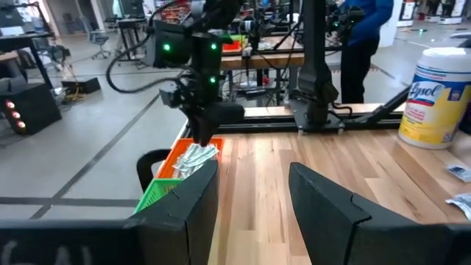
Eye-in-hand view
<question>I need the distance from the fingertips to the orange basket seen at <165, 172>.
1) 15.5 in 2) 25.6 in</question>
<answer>1)</answer>
